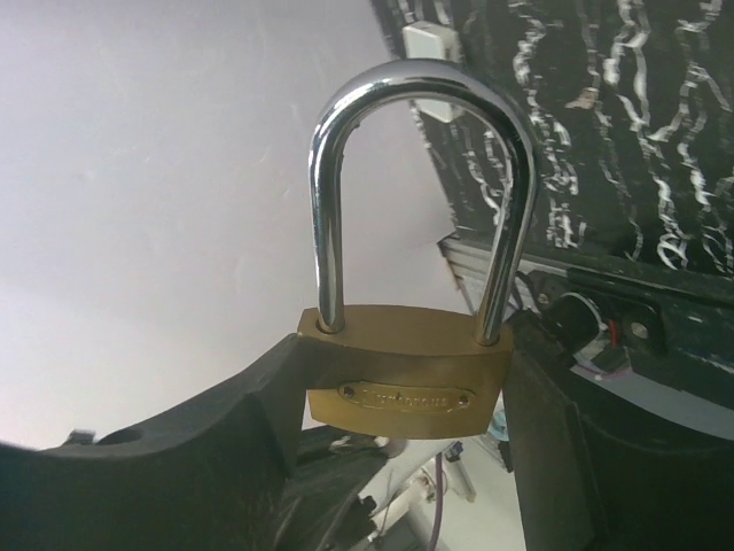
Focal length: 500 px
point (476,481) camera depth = 1499 mm
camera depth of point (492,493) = 1494 mm
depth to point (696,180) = 367 mm
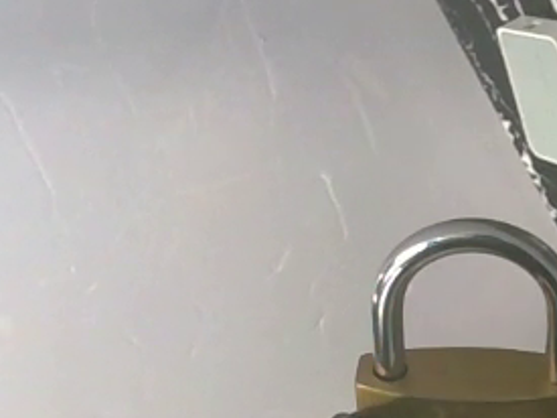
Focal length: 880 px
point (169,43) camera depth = 747 mm
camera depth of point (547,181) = 708 mm
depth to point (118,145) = 731 mm
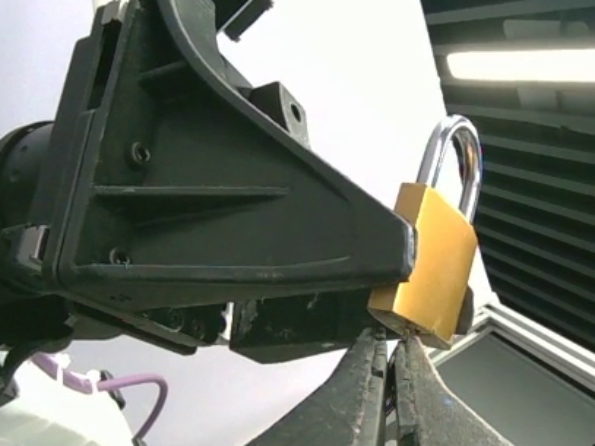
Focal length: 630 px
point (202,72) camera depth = 170 mm
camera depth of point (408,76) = 801 mm
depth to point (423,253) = 142 mm
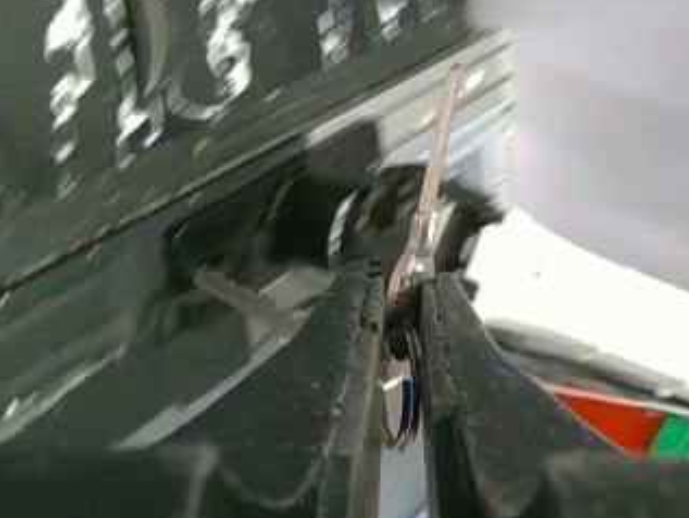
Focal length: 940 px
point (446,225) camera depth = 519 mm
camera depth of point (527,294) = 508 mm
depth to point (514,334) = 513 mm
